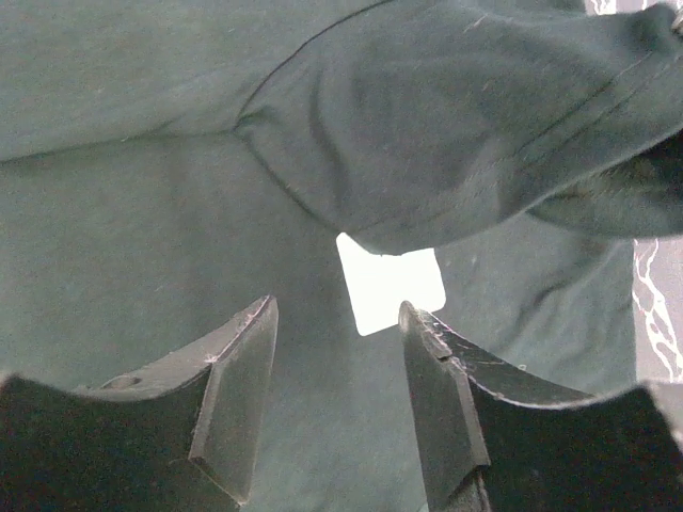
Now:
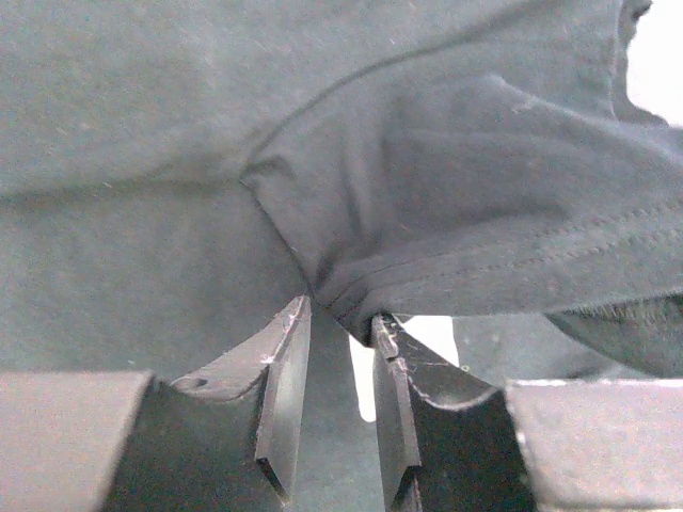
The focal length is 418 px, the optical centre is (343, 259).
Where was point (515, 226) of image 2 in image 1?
[470, 142]
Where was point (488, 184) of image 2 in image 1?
[446, 111]
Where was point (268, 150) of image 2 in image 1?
[256, 102]
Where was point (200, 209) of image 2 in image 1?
[201, 158]
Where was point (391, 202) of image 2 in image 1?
[366, 139]
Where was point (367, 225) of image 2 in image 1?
[347, 161]
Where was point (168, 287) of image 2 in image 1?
[180, 226]
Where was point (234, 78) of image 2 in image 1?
[219, 42]
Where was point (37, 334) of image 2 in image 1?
[76, 270]
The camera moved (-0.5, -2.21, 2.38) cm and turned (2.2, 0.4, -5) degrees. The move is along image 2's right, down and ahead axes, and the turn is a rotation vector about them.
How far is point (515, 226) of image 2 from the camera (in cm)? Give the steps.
Match in image 1: (470, 142)
Lens distortion: small
With the camera's turn undone = (470, 142) rotated by (-2.2, -0.4, 5) degrees = (475, 171)
Disparity in y = 171 − 226 = -55 px
Pixels from centre = 171 − 259 = -88 px
Depth = (focal length × move down − pixels from centre × move ahead) ÷ disparity = (418 × (-2.21) − (-88) × 2.38) ÷ (-55) = (-923.78 − (-209.44)) ÷ (-55) = -714.34 ÷ (-55) = 13.0 cm
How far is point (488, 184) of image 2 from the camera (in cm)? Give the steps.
Match in image 1: (446, 111)
Lens distortion: small
With the camera's turn undone = (446, 111) rotated by (-2.2, -0.4, 5) degrees = (453, 138)
Disparity in y = 138 − 184 = -46 px
Pixels from centre = 138 − 259 = -121 px
Depth = (focal length × move down − pixels from centre × move ahead) ÷ disparity = (418 × (-2.21) − (-121) × 2.38) ÷ (-46) = (-923.78 − (-287.98)) ÷ (-46) = -635.8 ÷ (-46) = 13.8 cm
